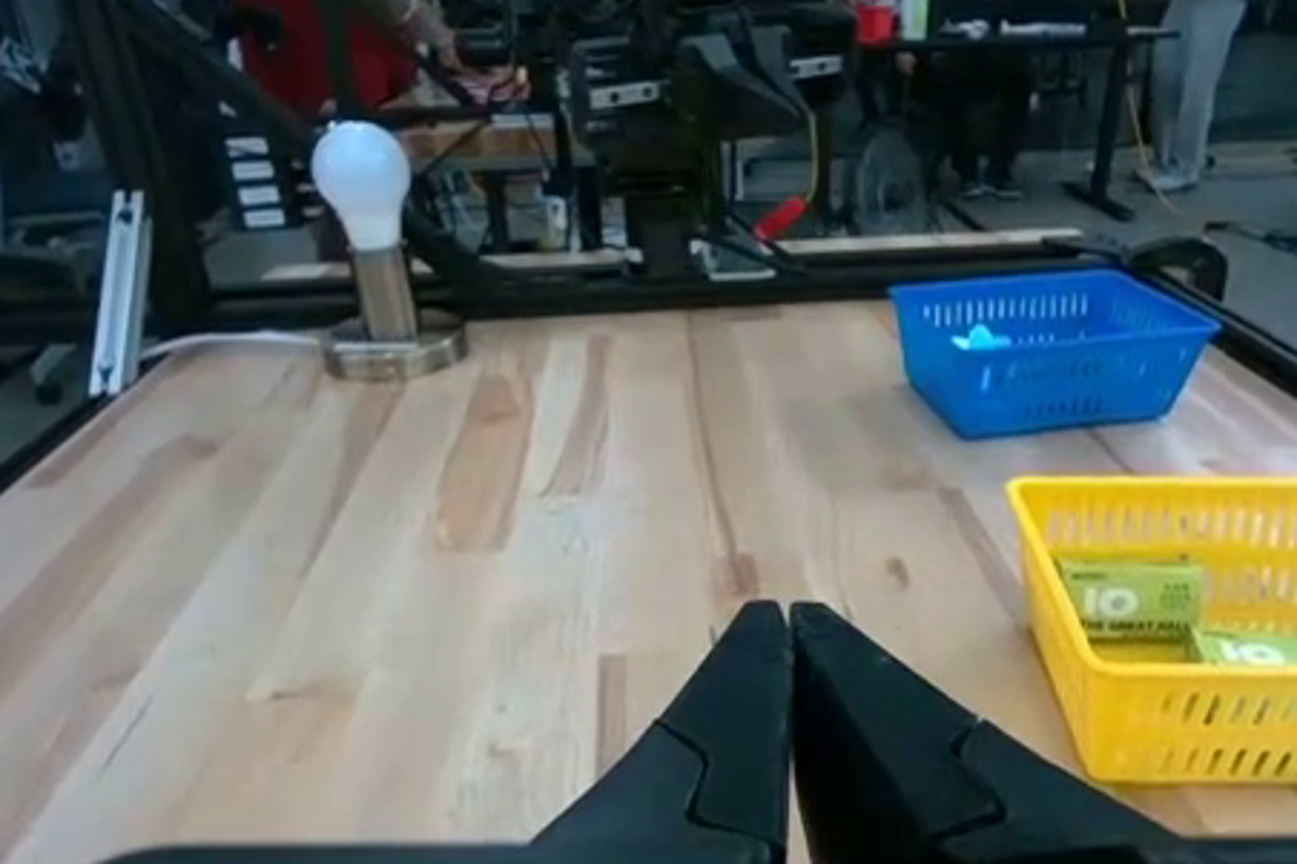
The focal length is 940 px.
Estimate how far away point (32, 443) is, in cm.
53.5
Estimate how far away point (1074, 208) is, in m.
3.853
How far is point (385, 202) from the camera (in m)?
0.584
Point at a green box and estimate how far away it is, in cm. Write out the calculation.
Pixel: (1137, 598)
Opposite edges: (1132, 561), (1132, 638)
Size in the image = 638 − 561 = 77 px
Real size ≈ 2.9 cm
Distance from the camera = focal length × real size / size in the image = 940 × 2.9 / 77 = 35.4 cm
